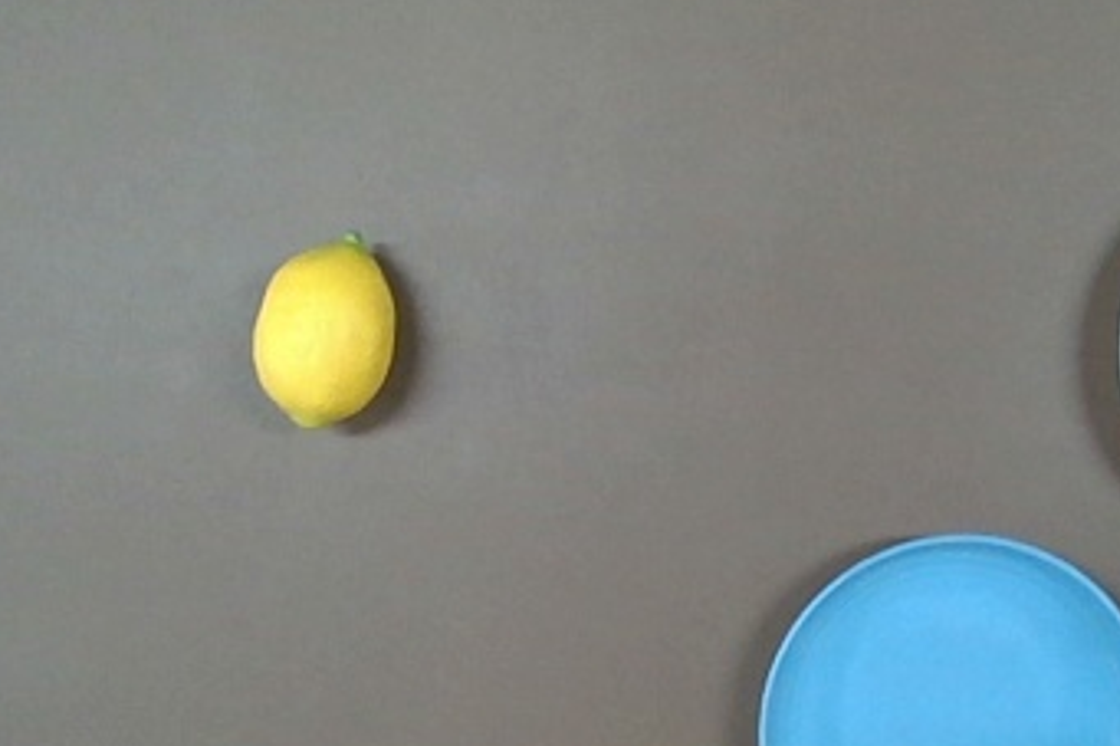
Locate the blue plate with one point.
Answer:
(960, 727)
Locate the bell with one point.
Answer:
I can't answer that: there isn't a bell in the photo.
